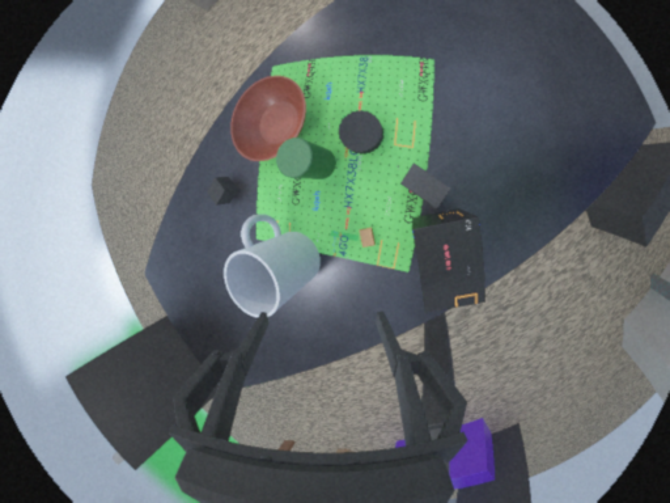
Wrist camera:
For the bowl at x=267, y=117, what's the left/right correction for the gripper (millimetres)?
92 to the left
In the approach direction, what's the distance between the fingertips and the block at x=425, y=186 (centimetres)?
8.2
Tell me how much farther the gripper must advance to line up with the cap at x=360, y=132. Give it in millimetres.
114
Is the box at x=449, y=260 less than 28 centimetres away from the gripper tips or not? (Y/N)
Y
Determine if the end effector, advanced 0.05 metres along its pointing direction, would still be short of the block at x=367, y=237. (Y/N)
Y
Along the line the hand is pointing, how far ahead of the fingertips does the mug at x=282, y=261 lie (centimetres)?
8.0
